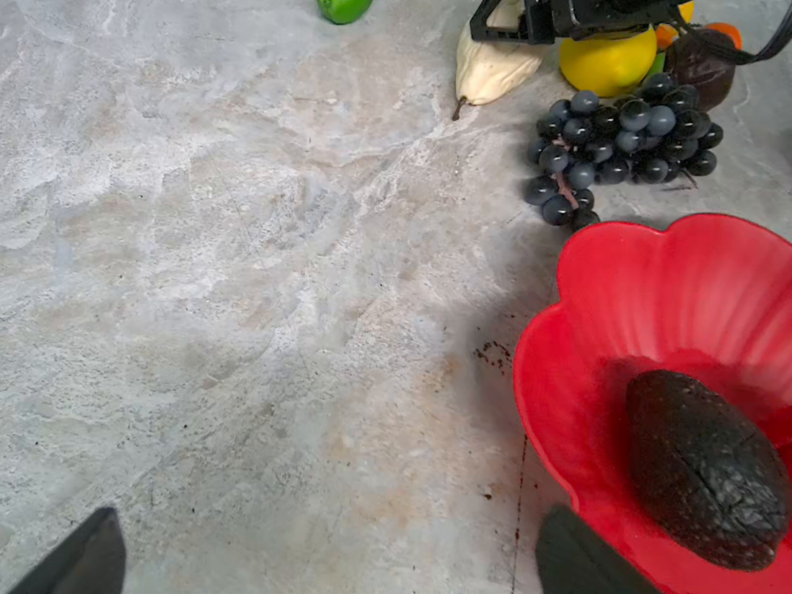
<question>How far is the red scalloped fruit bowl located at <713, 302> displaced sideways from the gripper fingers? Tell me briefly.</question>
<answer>Looks like 22.8 centimeters right.</answer>
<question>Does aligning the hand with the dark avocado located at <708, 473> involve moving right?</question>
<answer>yes</answer>
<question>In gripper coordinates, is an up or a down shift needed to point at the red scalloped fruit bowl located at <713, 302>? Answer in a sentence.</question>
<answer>Shift down.</answer>
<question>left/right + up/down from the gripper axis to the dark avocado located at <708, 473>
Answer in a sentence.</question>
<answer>Move the gripper 15.9 centimeters right and 8.6 centimeters down.</answer>
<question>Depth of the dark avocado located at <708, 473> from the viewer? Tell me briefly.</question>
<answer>Depth: 20.5 centimeters.</answer>
